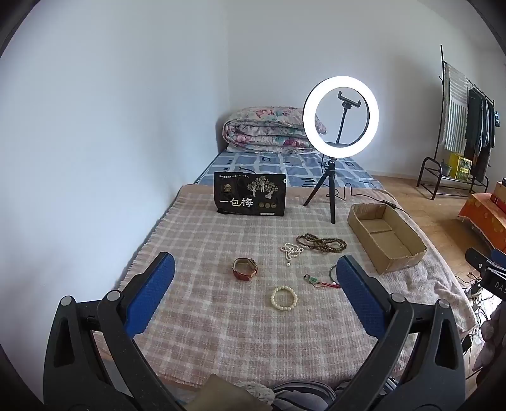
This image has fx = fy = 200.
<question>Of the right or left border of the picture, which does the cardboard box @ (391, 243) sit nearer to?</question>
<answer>right</answer>
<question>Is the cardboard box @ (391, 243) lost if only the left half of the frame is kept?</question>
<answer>yes</answer>
